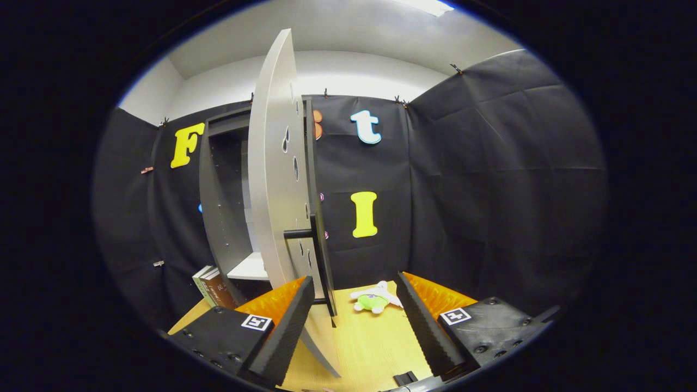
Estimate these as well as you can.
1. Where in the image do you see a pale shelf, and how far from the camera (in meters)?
x=251, y=268, 0.57 meters
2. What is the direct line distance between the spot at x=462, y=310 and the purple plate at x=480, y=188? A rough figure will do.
not found
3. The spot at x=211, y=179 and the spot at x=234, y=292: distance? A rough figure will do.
0.50 meters
